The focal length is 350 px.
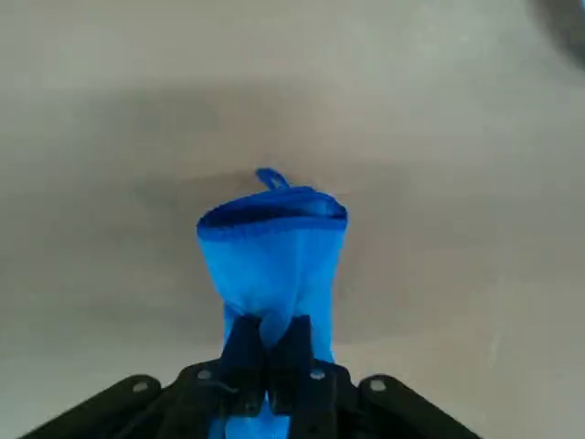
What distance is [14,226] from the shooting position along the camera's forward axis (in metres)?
0.272

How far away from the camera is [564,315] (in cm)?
30.4

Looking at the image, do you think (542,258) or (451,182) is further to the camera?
(542,258)

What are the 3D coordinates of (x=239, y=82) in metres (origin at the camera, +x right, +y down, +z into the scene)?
(-0.036, -0.092, 0.232)

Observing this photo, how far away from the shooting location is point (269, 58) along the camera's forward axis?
22.6 cm

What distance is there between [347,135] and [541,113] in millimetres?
132

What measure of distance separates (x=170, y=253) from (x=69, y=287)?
9.5cm

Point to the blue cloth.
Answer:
(272, 255)

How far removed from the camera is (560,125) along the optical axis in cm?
24.1

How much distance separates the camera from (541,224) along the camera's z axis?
0.270 meters

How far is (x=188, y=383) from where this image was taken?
0.308ft

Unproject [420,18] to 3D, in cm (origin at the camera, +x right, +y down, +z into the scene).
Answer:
(7.8, -12.7, 21.7)

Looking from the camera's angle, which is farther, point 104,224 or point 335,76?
point 104,224

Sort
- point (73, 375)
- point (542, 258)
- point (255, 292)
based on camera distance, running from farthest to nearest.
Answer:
point (73, 375), point (542, 258), point (255, 292)

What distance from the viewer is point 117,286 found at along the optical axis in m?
0.294

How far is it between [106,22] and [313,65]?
13.2cm

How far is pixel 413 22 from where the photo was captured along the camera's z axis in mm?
218

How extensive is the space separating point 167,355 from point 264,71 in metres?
0.257
